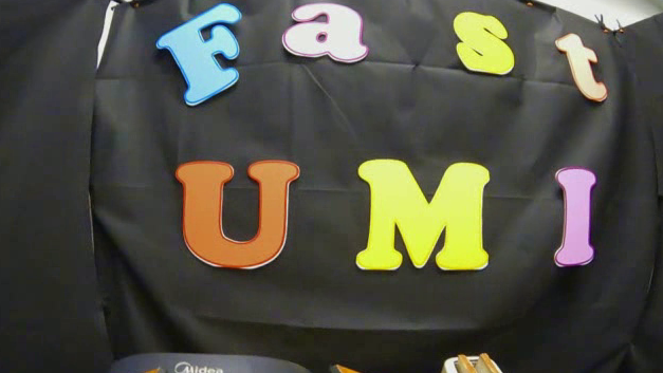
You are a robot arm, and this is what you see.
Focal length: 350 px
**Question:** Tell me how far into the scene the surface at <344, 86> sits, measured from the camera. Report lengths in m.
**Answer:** 0.853

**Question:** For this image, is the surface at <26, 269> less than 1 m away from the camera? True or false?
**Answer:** True.

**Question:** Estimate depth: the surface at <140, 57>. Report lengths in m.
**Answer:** 0.833

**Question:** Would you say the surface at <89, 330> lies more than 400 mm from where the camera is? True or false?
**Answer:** True.

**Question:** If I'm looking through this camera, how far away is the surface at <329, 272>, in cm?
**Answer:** 79.4

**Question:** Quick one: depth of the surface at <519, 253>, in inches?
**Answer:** 31.1

